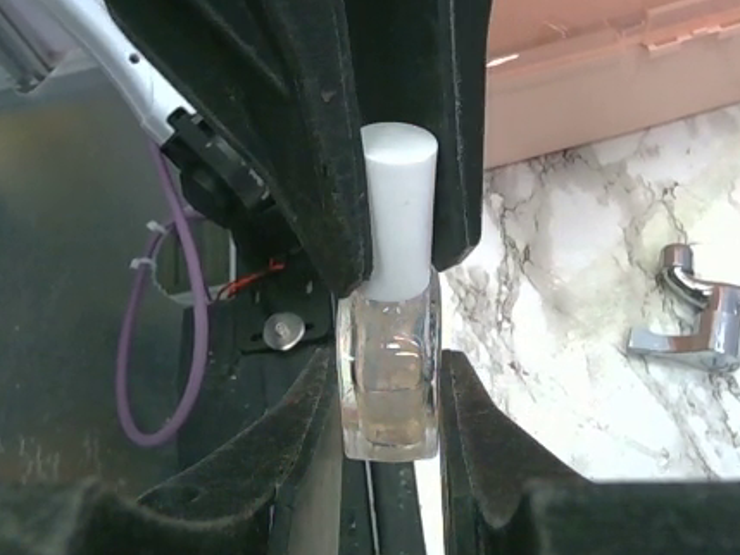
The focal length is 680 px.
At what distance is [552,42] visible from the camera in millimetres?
411

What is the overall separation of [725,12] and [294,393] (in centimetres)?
40.9

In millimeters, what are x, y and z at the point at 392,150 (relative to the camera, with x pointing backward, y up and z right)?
(-117, 22, 4)

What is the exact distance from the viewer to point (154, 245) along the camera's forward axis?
0.551 m

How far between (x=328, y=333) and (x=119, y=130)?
1.006ft

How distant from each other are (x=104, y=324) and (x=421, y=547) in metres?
0.290

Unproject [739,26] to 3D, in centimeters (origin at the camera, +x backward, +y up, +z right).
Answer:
(-40.3, 15.8, 23.1)

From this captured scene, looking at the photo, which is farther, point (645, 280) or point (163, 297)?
point (163, 297)

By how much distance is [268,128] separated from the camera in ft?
0.425

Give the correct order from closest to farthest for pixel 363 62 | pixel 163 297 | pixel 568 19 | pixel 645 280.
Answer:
pixel 363 62 < pixel 568 19 < pixel 645 280 < pixel 163 297

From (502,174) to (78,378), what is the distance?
0.348m

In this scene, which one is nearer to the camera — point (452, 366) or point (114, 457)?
point (452, 366)

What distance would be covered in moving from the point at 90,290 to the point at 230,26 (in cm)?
47.4

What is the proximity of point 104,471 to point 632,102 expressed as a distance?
1.452 feet

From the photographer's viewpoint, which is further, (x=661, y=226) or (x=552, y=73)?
(x=661, y=226)

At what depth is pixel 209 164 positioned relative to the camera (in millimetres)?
400

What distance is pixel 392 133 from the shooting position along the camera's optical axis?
0.120 m

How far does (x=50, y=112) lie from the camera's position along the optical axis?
66.8 centimetres

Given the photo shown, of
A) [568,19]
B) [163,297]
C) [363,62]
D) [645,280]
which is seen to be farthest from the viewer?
[163,297]

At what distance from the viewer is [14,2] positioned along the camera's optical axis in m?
0.631

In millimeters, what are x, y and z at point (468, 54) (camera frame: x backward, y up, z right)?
(-114, 38, 17)

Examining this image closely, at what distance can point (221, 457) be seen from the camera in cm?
9.2

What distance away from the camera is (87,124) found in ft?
2.125
